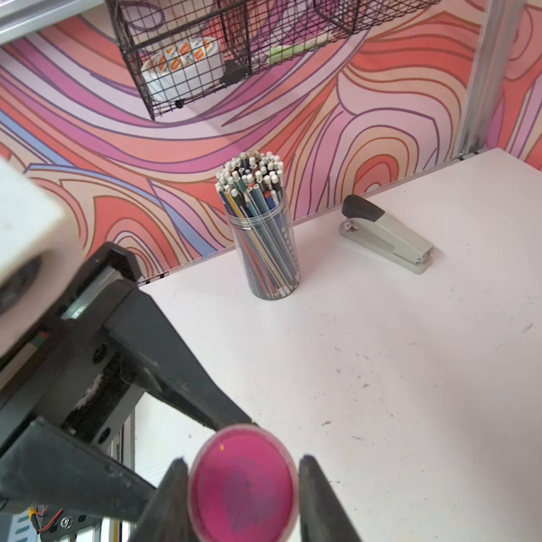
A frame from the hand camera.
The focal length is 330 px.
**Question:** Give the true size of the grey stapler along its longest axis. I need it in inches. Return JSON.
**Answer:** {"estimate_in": 5.7}

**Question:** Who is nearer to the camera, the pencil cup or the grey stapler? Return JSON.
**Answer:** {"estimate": "pencil cup"}

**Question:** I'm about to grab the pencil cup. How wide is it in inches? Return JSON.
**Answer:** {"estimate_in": 3.0}

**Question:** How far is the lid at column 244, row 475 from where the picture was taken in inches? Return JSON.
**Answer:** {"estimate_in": 3.7}

